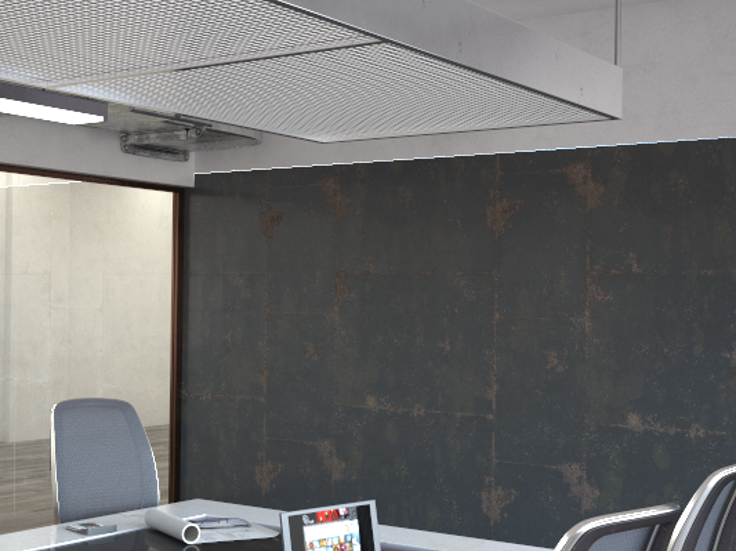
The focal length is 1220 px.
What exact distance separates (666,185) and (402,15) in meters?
4.16

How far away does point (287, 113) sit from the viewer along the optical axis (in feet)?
15.6

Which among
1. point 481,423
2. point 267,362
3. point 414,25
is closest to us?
point 414,25

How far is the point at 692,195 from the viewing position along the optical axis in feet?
23.4

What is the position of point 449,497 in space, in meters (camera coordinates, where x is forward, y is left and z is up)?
(7.89, -0.52, -1.43)

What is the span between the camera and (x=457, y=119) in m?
4.89

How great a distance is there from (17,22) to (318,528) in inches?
61.8

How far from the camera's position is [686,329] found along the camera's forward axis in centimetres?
712

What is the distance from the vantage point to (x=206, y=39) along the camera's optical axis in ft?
11.2

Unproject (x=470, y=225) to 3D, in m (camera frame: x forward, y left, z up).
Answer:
(7.87, -0.64, 0.31)

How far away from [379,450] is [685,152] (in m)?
2.74

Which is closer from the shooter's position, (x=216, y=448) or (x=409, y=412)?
(x=409, y=412)

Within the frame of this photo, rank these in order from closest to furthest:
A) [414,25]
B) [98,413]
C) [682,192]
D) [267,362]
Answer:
[414,25]
[98,413]
[682,192]
[267,362]

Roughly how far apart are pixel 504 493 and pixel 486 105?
12.3 ft

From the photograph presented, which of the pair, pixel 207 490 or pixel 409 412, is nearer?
pixel 409 412

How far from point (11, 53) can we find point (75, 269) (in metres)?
4.78

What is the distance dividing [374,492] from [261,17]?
547 cm

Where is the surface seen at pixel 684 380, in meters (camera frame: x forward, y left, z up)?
(7.12, -1.79, -0.60)

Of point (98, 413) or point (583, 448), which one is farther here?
point (583, 448)

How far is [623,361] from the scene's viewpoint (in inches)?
288

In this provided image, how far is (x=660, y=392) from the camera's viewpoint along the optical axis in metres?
7.19

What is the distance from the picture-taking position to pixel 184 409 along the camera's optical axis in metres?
9.11

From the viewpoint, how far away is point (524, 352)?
7.65m
